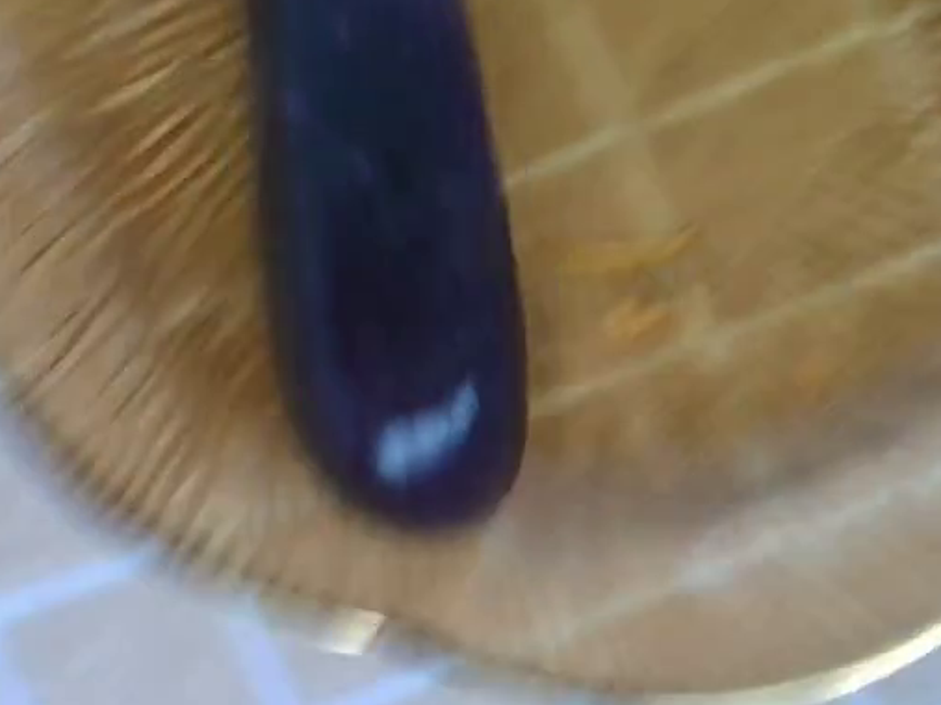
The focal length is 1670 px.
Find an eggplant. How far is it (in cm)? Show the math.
Position in the image: (394, 294)
Opposite edges: (258, 200), (498, 171)
Apparent size = √((498 - 258)² + (200 - 171)²) = 242 px
True size ≈ 3.9 cm
Depth = focal length · true size / apparent size = 1670 · 3.9 / 242 = 26.9 cm
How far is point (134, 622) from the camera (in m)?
0.296
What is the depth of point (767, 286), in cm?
28.4
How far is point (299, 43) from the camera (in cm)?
26.9
